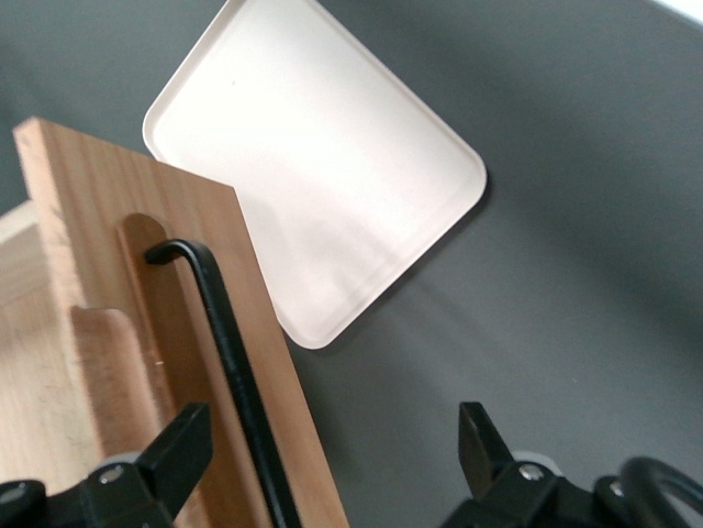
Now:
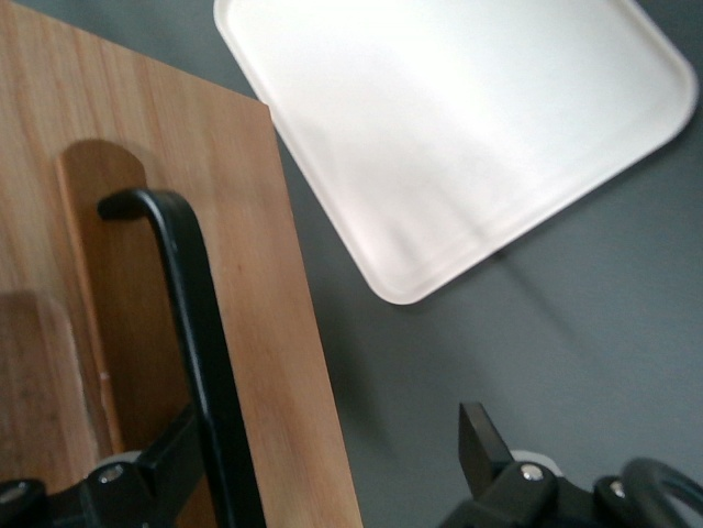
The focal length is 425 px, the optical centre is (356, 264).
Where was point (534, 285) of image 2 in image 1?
[414, 316]
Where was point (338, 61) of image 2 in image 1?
[247, 165]
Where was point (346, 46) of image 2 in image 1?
[252, 154]
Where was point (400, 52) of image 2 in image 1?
[293, 156]
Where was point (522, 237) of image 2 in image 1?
[399, 281]
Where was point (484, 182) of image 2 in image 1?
[367, 244]
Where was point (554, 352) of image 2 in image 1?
[437, 365]
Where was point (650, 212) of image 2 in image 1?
[479, 252]
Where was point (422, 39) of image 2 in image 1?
[307, 146]
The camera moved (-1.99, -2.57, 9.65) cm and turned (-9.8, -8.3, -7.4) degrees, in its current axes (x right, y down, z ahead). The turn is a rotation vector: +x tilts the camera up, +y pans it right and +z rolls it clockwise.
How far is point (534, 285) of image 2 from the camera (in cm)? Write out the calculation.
Same point in image 1: (414, 316)
Lens distortion: small
With the camera's turn undone = (414, 316) rotated by (9.8, 8.3, 7.4) degrees = (475, 255)
Parallax in x = 475 - 534 = -59 px
Pixels from centre = 475 - 356 = 119 px
Depth = (focal length × move right - pixels from centre × move ahead) / parallax = (425 × (-1.99) - 119 × 9.65) / (-59) = (-845.75 - 1148.35) / (-59) = -1994.1 / (-59) = 33.8 cm
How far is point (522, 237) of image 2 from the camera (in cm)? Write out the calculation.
Same point in image 1: (399, 281)
Lens distortion: small
With the camera's turn undone = (399, 281) rotated by (9.8, 8.3, 7.4) degrees = (465, 217)
Parallax in x = 465 - 522 = -57 px
Pixels from centre = 465 - 356 = 109 px
Depth = (focal length × move right - pixels from centre × move ahead) / parallax = (425 × (-1.99) - 109 × 9.65) / (-57) = (-845.75 - 1051.85) / (-57) = -1897.6 / (-57) = 33.3 cm
